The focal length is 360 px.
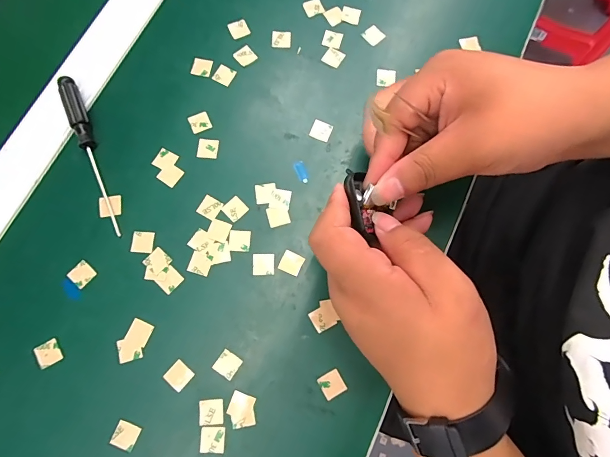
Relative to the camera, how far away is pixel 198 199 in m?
0.27

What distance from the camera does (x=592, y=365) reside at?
0.651 ft

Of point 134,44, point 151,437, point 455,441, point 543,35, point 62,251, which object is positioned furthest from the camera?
point 543,35

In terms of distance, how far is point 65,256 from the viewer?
0.26 metres

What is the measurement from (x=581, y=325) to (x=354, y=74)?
0.779 feet

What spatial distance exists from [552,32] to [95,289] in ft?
4.25

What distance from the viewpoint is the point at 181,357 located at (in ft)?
0.81

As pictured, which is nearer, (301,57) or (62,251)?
(62,251)

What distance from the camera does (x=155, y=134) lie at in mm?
282

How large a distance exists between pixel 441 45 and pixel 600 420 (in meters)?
0.28

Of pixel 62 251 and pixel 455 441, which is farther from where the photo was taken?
pixel 62 251

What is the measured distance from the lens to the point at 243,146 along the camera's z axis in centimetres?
28.3

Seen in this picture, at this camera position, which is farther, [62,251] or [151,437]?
[62,251]

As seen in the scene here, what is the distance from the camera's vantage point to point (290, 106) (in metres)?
0.29

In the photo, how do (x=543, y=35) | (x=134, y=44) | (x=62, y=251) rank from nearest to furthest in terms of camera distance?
(x=62, y=251) → (x=134, y=44) → (x=543, y=35)

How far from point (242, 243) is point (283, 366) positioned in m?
0.09

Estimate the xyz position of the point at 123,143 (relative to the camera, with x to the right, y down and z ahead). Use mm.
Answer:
(-140, -66, 279)

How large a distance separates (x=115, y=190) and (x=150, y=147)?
0.04m

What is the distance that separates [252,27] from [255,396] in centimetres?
29.1

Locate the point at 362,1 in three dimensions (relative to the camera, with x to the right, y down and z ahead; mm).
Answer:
(50, -197, 314)

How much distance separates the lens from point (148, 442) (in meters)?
0.24

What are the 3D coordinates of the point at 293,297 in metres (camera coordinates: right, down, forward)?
(-0.008, 0.049, 0.256)

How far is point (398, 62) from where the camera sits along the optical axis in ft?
0.99
